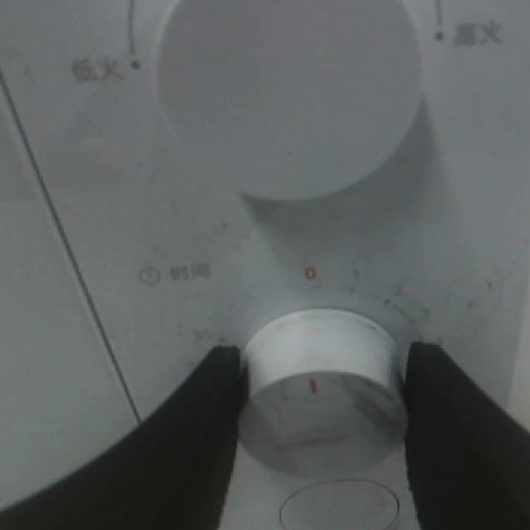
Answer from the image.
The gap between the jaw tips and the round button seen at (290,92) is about 68 millimetres.
